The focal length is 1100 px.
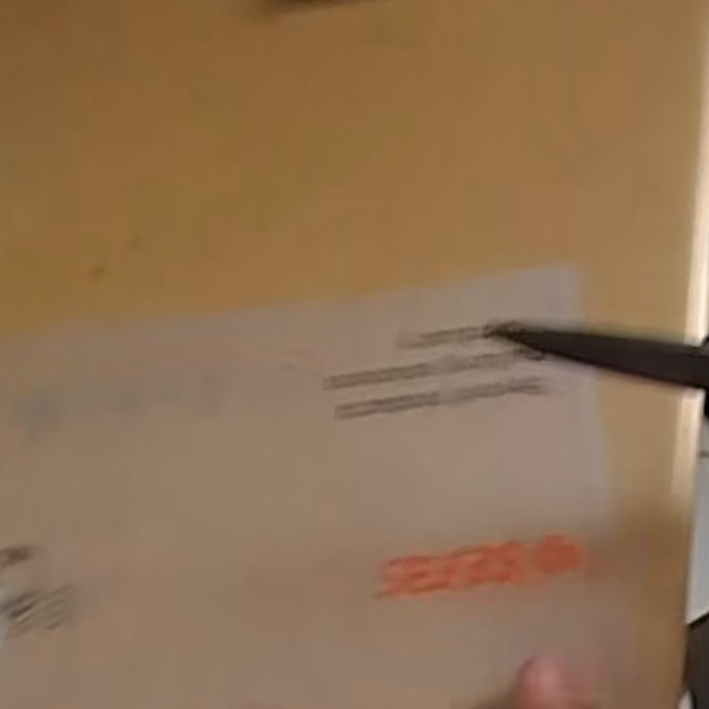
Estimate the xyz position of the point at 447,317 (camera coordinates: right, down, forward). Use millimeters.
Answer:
(29, -12, 346)

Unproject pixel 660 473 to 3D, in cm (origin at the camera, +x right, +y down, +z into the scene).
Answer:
(8.8, 3.4, 31.5)

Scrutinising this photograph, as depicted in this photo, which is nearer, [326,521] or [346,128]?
[326,521]

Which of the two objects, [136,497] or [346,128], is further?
[346,128]

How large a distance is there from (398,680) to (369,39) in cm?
21.8

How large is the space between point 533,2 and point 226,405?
182mm

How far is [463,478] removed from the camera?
0.33 metres

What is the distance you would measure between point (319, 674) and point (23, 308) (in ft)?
0.49

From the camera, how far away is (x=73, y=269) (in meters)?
0.37

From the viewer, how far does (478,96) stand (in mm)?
383

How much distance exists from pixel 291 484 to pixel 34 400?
8.5 centimetres

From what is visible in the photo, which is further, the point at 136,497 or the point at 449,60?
the point at 449,60

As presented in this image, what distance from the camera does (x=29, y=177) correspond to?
391 millimetres

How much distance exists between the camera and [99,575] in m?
0.33

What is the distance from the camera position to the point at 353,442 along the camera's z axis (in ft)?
1.10

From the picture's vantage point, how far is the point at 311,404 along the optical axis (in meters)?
0.34

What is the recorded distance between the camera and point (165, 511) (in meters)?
0.34

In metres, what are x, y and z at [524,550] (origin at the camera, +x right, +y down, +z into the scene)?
(0.048, 0.054, 0.315)

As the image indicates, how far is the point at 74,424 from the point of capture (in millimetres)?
352

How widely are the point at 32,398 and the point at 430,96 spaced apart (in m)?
0.16

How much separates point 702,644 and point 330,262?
34.6 centimetres
